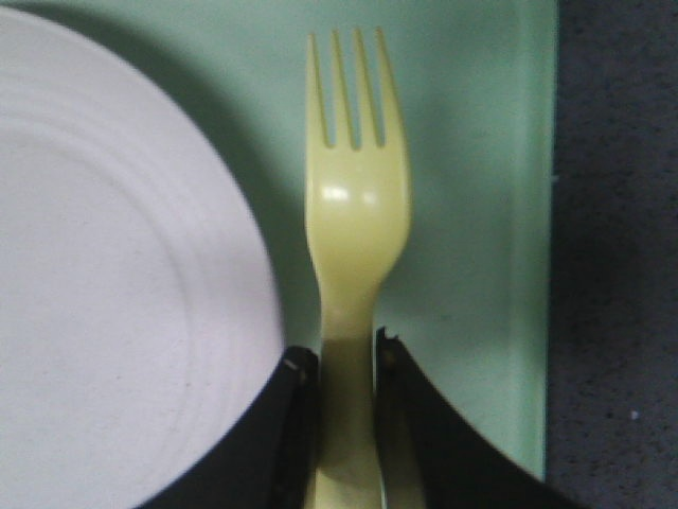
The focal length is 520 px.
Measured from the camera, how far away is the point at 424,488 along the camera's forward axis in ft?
0.210

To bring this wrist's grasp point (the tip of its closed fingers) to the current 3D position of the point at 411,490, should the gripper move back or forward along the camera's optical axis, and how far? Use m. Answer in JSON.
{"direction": "back", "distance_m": 0.046}

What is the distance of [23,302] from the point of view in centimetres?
19.1

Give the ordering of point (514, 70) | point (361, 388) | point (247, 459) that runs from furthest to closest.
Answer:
point (514, 70) > point (361, 388) > point (247, 459)

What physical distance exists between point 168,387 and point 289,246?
6.8 cm

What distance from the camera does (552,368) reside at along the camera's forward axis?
0.619ft

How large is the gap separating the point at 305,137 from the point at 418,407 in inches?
4.75

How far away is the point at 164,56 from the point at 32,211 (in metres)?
0.073

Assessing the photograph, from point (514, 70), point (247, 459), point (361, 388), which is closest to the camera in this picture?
point (247, 459)

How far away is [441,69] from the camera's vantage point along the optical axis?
0.181 metres

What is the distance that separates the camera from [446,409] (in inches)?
3.34

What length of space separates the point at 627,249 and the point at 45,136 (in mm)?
207

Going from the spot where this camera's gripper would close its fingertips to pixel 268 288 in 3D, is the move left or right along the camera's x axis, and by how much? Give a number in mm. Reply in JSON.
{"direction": "left", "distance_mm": 24}

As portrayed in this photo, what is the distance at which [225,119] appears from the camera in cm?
18.5

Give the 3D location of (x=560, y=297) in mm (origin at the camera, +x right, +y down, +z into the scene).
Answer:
(80, 20, 187)

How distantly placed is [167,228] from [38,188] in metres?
0.049

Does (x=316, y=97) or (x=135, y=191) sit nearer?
(x=316, y=97)

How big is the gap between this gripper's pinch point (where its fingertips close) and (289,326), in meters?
0.076

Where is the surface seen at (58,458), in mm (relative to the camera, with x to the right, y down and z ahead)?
(-102, 80, 195)

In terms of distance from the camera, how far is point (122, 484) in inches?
7.67

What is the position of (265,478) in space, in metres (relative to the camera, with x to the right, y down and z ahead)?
(-0.009, 0.030, 0.067)

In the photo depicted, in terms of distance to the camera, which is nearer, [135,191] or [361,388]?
[361,388]

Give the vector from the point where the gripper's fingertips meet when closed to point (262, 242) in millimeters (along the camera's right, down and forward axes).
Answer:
(-26, -32, 48)

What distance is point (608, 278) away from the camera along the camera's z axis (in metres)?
0.185

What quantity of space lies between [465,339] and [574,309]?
0.131ft

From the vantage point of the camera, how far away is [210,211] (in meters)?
0.168
